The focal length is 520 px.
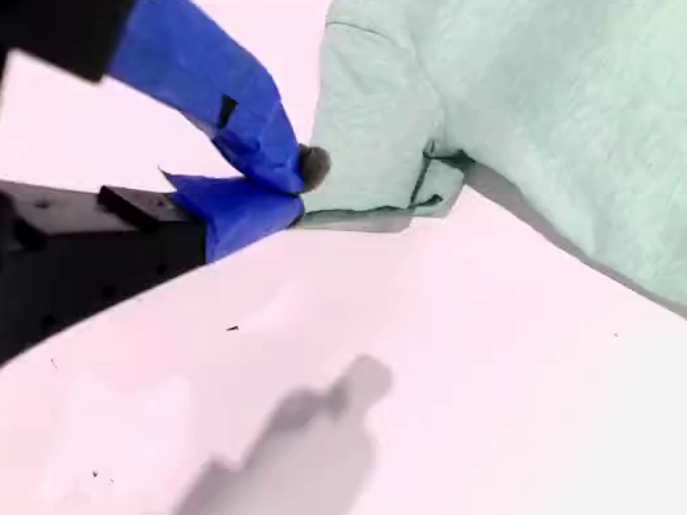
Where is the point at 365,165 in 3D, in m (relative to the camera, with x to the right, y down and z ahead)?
(0.007, -0.030, 0.170)

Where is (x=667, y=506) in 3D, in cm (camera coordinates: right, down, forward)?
(7.5, 5.7, 12.2)

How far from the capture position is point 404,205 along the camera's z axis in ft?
0.543

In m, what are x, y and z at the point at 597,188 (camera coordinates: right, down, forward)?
(0.067, -0.018, 0.138)

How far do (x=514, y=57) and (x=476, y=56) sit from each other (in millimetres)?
11

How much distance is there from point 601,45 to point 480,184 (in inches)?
1.93

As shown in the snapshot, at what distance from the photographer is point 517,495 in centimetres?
13.8

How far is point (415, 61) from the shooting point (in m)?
0.165

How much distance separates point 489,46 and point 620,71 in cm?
3.7

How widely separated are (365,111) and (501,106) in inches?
1.71

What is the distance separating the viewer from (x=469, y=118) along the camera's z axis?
157mm

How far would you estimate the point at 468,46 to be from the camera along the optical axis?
0.510 ft

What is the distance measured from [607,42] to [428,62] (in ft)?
0.164

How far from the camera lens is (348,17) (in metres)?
0.175

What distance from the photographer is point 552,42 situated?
0.144 meters

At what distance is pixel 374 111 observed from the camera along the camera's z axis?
0.169 m

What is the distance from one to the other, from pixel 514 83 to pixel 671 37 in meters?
0.039

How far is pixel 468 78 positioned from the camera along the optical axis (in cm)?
15.6
